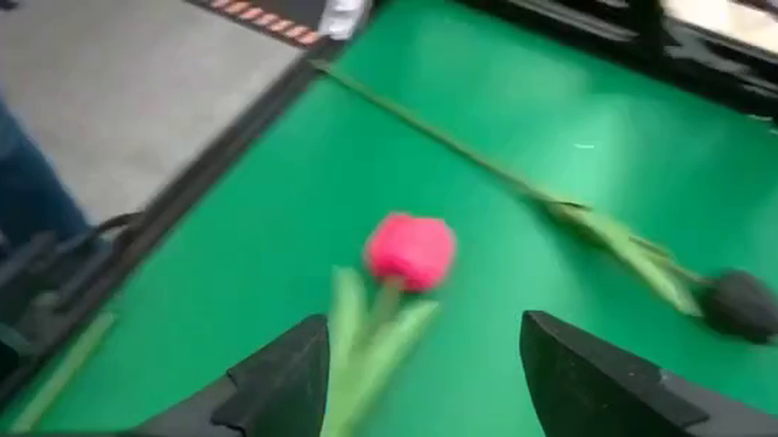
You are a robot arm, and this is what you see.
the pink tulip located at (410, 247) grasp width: 4.5 centimetres
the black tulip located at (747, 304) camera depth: 24.5 centimetres
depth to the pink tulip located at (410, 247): 23.4 centimetres
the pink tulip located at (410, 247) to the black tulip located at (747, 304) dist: 18.1 centimetres
